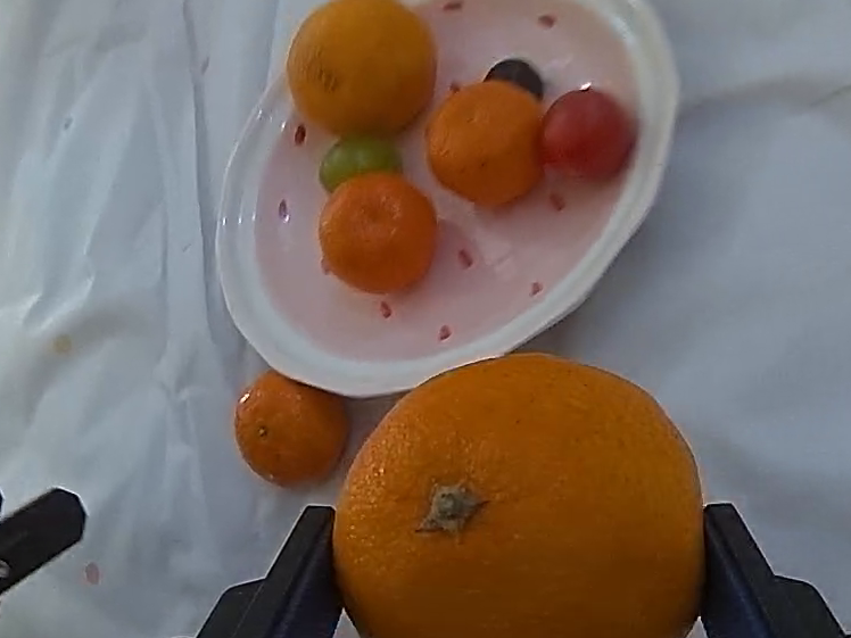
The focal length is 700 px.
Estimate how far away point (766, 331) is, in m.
0.195
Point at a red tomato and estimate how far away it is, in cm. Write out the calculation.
Location: (588, 135)
Opposite edges: (543, 119), (633, 147)
Size in pixels = sqrt((633 - 543)^2 + (147 - 119)^2) = 94 px
True size: about 3.1 cm
Depth = focal length * true size / size in pixels = 700 * 3.1 / 94 = 23.1 cm
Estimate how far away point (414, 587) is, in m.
0.093
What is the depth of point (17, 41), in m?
0.385
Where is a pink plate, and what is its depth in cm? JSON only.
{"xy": [512, 268], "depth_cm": 24.5}
